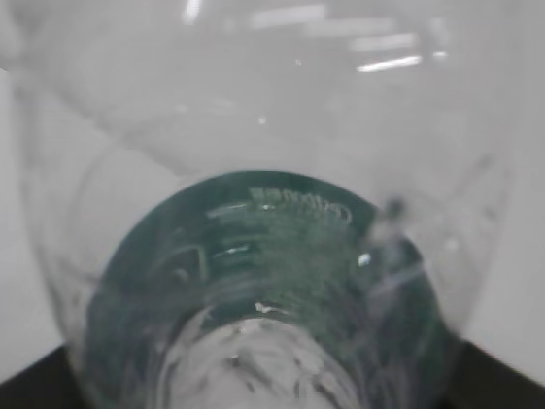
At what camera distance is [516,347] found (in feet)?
1.593

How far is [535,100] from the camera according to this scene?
15.74 inches

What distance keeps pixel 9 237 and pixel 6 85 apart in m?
0.321

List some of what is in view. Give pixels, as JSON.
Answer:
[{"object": "green label", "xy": [272, 245]}, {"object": "bottle", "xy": [272, 138]}]

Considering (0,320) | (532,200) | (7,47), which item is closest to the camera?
(0,320)

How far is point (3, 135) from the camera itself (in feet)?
1.701

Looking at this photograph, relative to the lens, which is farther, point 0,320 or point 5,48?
point 5,48

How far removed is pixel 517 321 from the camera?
0.476m

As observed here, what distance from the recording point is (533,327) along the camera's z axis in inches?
18.50

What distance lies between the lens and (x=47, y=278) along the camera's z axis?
378mm

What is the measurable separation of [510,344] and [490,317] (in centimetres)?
3.3

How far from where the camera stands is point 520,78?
1.330 feet

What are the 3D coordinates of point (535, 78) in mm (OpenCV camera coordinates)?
(217, -104, 395)

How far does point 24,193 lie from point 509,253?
1.507 feet

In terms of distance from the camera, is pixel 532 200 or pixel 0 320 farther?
pixel 532 200

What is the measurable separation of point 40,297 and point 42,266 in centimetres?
3.5

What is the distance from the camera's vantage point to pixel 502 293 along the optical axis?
0.473 metres

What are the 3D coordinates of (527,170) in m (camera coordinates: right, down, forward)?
(0.221, -0.030, 0.421)
